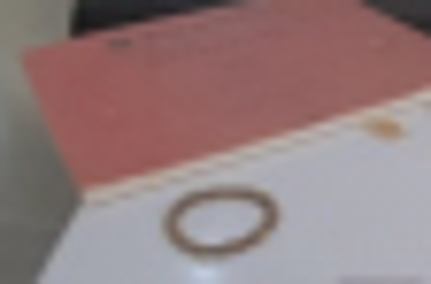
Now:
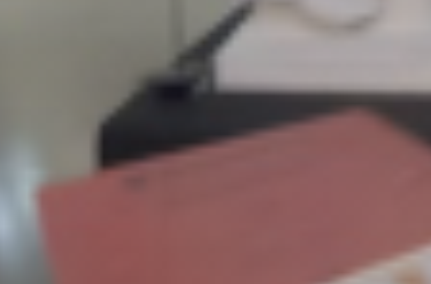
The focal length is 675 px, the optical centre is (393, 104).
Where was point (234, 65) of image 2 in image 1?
out of view
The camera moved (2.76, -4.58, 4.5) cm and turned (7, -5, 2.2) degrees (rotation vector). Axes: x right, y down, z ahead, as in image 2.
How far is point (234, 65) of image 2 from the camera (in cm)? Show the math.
Match in image 1: out of view, so can't triangulate
Depth by eye ≈ 95.7 cm
